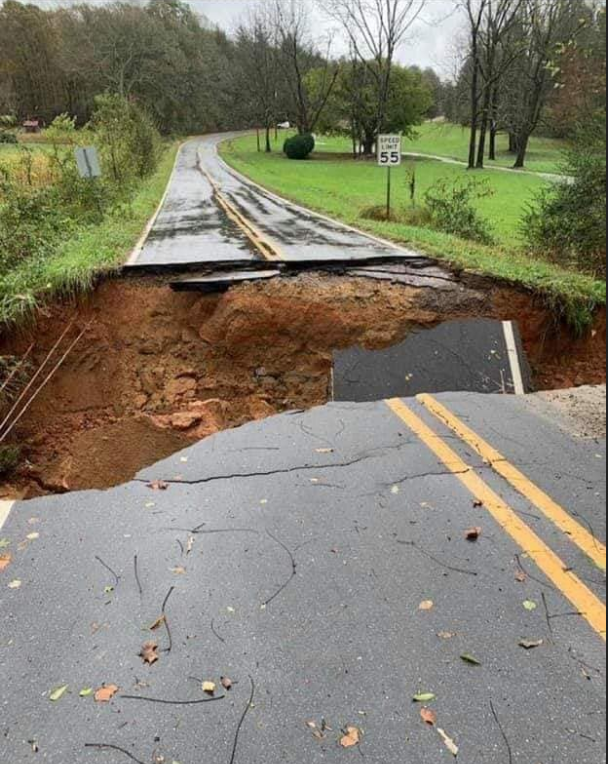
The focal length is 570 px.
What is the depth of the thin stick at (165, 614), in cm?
252.3
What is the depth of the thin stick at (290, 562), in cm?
278.9
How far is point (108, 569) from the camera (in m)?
2.873
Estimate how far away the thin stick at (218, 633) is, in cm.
242.6
